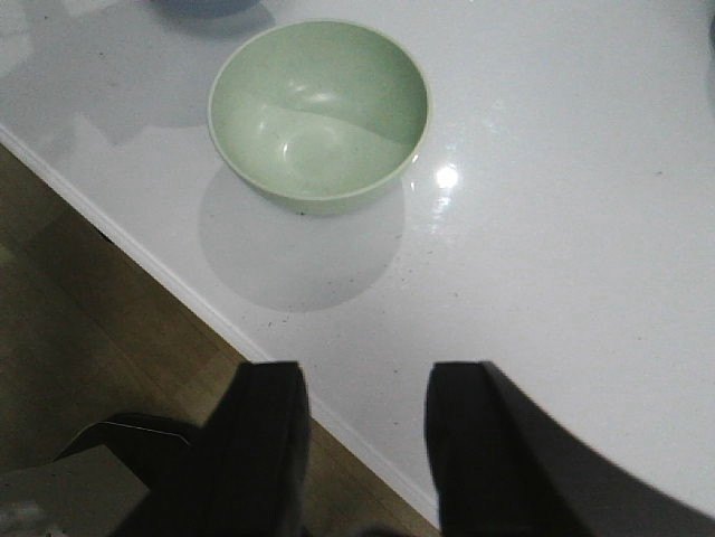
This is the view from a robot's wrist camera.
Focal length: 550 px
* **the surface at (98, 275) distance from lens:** 118 cm
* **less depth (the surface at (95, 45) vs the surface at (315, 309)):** the surface at (315, 309)
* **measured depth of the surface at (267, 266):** 35 cm
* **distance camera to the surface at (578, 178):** 38 cm
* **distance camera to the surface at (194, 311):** 34 cm
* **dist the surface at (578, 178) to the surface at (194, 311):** 27 cm
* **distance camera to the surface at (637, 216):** 36 cm
